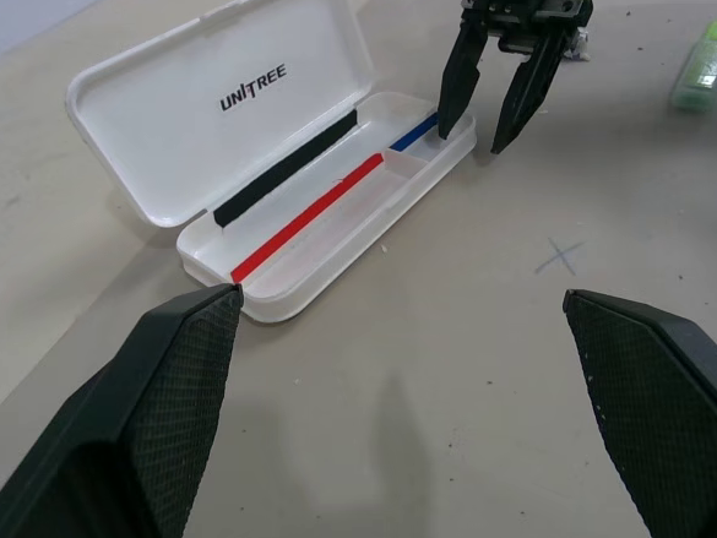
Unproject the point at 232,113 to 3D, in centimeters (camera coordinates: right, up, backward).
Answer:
(-7.3, 9.0, -28.1)

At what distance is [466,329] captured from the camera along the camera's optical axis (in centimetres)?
21.4

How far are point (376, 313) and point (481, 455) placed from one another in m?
0.079

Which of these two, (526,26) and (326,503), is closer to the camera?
(326,503)

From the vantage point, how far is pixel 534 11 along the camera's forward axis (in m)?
0.261

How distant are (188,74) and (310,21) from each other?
9.1 cm

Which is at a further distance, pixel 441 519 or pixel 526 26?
pixel 526 26

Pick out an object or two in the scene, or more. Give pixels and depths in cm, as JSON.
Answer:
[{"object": "faint pencilled cross", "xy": [560, 256], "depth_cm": 23.3}]

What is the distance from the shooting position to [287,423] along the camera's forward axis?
0.642 ft

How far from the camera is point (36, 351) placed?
0.258 m

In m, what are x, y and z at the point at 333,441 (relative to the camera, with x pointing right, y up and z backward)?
(-0.010, -0.068, -0.189)

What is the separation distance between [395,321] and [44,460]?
0.175 meters

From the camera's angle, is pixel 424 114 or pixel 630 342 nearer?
pixel 630 342

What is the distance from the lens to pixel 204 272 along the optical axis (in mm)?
255

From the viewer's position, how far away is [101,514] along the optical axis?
5.9 cm

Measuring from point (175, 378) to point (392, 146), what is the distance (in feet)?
0.852

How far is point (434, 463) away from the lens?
0.178 metres

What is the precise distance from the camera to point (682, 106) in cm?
29.8
